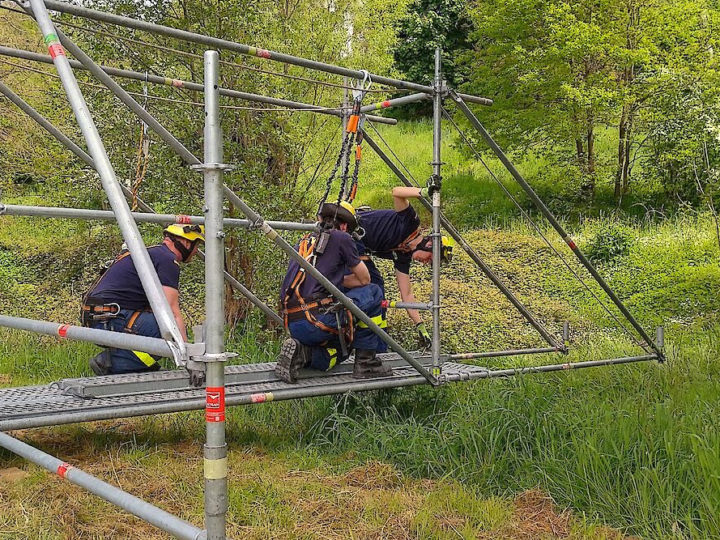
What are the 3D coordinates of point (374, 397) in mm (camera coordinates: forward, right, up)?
(5658, 107, -965)

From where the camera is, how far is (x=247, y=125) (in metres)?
8.24

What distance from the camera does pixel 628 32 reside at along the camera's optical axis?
13529mm

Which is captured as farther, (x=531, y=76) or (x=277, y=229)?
(x=531, y=76)

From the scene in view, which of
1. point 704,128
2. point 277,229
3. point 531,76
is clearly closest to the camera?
point 277,229

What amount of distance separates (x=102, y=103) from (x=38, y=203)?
387cm

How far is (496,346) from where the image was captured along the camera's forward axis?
919 centimetres

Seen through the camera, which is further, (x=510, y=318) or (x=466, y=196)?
(x=466, y=196)

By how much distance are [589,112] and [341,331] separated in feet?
35.4

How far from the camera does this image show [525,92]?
14.6 meters

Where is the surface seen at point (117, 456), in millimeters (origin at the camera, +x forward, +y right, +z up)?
(4435, -1458, -1121)

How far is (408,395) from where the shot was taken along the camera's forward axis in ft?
18.9

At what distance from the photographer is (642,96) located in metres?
13.6

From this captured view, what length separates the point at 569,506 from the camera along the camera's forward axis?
392 centimetres

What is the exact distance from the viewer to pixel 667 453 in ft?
13.3

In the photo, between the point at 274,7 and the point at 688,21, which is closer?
the point at 274,7

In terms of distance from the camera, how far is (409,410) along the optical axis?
559 centimetres

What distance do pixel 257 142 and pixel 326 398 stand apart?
12.5 ft

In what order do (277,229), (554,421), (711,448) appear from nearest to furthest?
1. (711,448)
2. (554,421)
3. (277,229)

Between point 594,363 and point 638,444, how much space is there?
66.7 inches

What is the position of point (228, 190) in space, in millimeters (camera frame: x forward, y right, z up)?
(3794, -679, 411)

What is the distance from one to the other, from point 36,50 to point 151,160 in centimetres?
256

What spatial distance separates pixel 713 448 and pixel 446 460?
143 centimetres
